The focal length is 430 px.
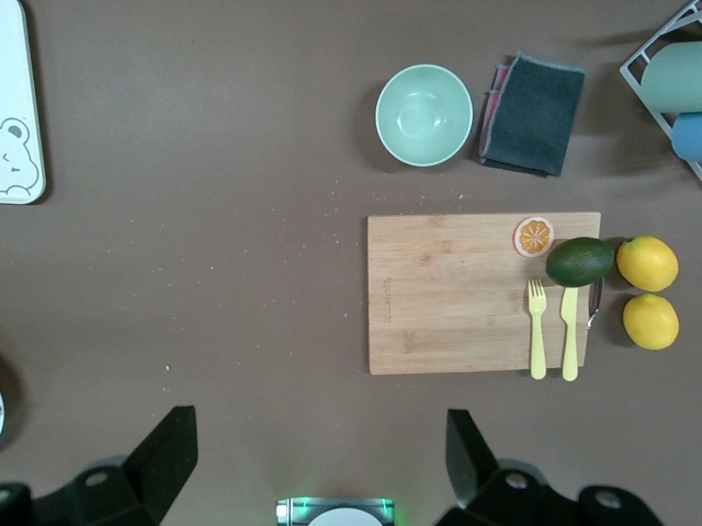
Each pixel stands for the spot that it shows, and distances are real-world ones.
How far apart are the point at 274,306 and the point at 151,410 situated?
26.3cm

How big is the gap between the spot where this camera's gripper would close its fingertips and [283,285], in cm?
46.5

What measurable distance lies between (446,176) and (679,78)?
280mm

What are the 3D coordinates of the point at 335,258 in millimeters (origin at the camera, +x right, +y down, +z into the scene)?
(-26, -10, 611)

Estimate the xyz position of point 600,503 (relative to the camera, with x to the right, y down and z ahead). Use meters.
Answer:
(0.055, 0.054, 0.094)

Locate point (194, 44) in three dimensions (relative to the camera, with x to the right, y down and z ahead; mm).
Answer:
(-205, -285, 543)

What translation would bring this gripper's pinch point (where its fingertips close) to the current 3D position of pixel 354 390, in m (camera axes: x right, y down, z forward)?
(0.013, 0.136, 0.496)

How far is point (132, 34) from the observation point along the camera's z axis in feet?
1.764

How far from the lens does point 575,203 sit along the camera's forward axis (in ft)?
1.976

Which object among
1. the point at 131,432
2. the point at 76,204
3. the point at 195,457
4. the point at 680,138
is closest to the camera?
the point at 195,457

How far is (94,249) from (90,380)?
8.21 inches

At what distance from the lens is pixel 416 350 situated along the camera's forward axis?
2.070 feet

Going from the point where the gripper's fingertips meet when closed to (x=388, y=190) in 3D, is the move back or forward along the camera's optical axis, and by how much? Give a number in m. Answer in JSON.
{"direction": "forward", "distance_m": 0.428}

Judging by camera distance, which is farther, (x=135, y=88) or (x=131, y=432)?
(x=131, y=432)

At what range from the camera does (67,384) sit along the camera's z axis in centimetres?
64.6

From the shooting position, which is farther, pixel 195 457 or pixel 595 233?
pixel 595 233

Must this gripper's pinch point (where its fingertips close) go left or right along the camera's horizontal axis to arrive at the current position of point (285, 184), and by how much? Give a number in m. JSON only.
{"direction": "left", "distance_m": 0.083}

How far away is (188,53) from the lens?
54.5cm

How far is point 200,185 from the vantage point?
0.584m

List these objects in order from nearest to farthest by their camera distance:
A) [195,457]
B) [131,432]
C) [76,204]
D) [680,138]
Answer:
[195,457], [680,138], [76,204], [131,432]

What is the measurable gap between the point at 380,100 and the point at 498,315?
1.131 ft

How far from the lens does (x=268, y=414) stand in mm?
666

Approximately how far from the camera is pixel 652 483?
717 millimetres

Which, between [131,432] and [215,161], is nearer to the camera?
[215,161]

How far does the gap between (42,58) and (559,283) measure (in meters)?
0.740

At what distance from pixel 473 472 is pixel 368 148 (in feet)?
1.677

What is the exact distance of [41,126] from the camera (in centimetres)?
56.0
